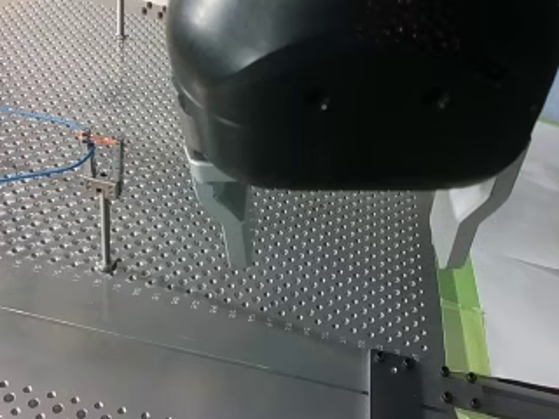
* **the spot at (551, 124) distance from the spot at (124, 96) (cm):** 81.2
* **est. distance the spot at (41, 360) to the spot at (495, 222) (cm):** 61.9
* **depth to the spot at (416, 337) (cm):** 57.7
* **the spot at (552, 393) depth value (cm):** 56.8
* **the spot at (551, 124) z distance from camera (cm):** 105.1
